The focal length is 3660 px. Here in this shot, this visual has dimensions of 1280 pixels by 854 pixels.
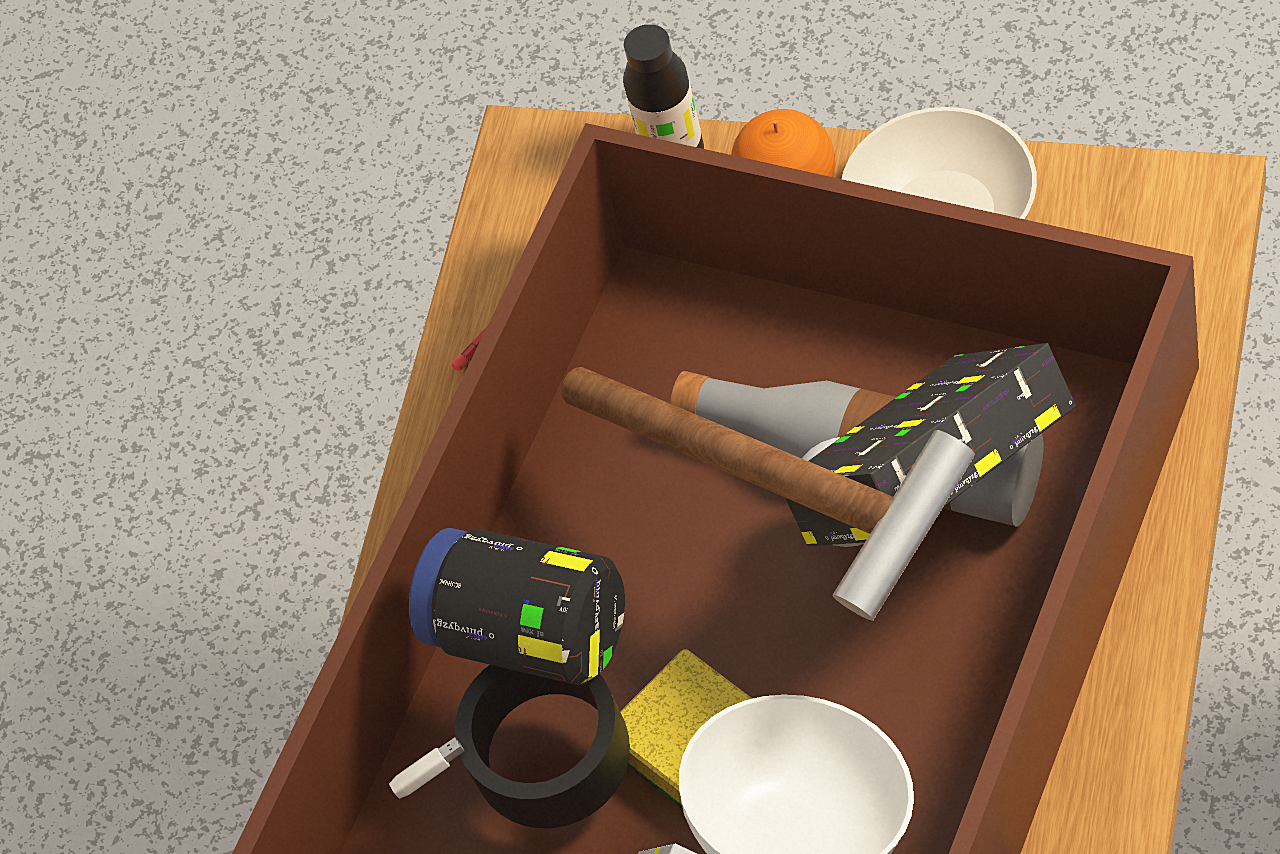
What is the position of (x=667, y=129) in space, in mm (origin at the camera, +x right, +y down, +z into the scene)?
(18, -196, 2408)

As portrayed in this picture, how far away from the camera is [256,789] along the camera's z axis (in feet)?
9.943

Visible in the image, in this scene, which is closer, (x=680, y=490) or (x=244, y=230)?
(x=680, y=490)

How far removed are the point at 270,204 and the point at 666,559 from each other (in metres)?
1.182

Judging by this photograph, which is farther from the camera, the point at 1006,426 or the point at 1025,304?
the point at 1025,304

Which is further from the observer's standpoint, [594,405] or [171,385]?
[171,385]

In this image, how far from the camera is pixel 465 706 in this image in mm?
2155

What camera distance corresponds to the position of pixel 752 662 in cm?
223.0

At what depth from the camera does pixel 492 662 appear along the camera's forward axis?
2128 millimetres

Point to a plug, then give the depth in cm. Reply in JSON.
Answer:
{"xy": [425, 768], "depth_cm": 213.3}

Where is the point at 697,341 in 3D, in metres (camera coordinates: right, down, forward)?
(0.037, -0.055, 2.367)

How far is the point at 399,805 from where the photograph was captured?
7.263ft

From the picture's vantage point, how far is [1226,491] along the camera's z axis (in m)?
3.041

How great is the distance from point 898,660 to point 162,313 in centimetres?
127.7

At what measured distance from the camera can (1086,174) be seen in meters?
2.395

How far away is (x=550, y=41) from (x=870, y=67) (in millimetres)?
306

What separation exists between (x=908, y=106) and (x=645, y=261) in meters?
0.954

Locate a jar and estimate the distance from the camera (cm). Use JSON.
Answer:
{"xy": [517, 604], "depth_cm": 209.7}

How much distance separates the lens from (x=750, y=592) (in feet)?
7.405
